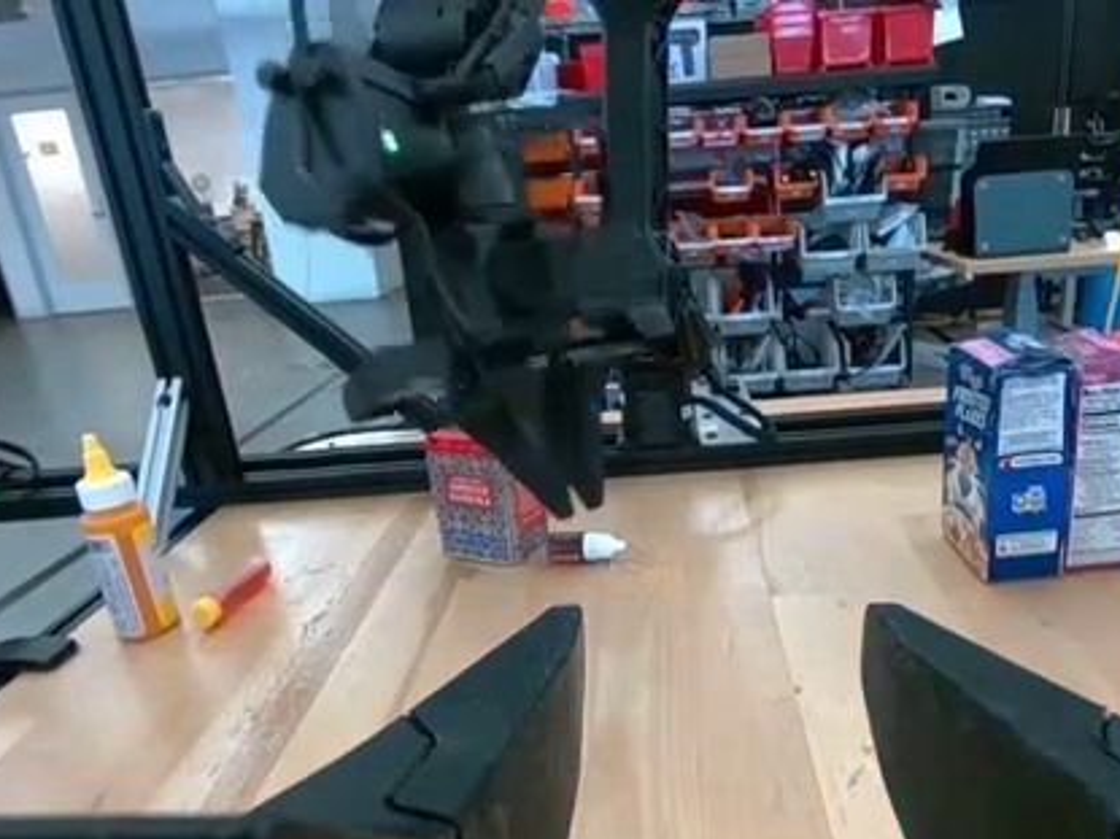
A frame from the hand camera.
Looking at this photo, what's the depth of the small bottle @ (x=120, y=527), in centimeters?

The depth is 48.2 centimeters.

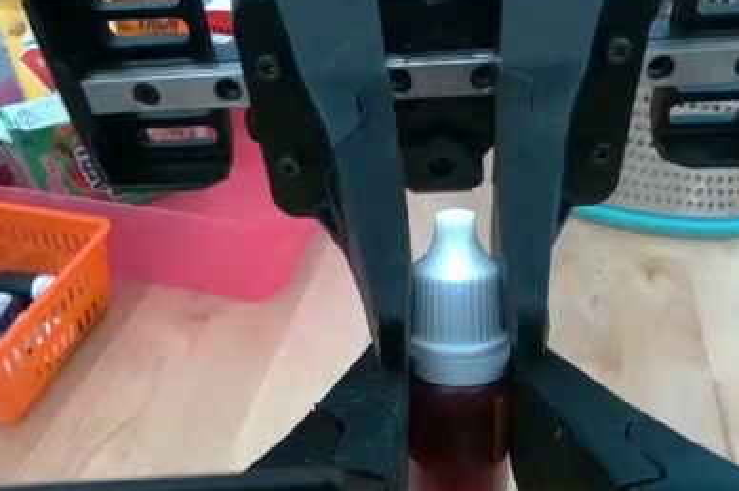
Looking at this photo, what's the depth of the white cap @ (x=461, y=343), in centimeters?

The depth is 9.1 centimeters.

